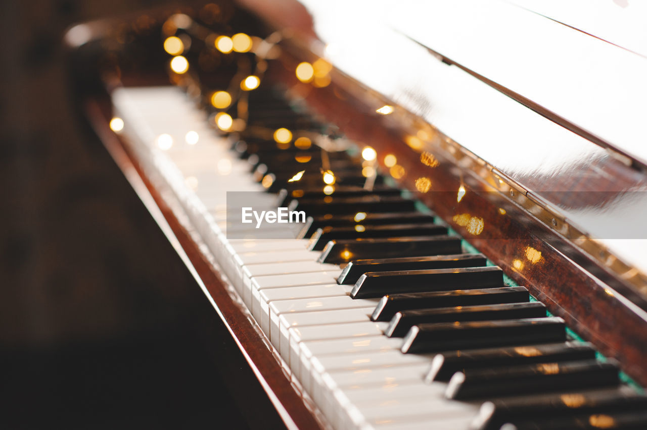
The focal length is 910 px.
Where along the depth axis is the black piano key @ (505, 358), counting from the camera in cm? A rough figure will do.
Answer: About 40 cm.
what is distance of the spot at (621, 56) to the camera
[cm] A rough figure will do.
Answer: About 44 cm.
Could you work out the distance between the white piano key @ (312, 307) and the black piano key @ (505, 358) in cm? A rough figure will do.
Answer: About 10 cm.
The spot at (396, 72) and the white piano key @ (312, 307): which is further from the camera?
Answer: The spot at (396, 72).
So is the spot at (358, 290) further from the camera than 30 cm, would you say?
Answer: Yes.
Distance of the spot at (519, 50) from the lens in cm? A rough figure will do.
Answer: About 48 cm.
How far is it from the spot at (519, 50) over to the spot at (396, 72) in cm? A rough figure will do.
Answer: About 10 cm.
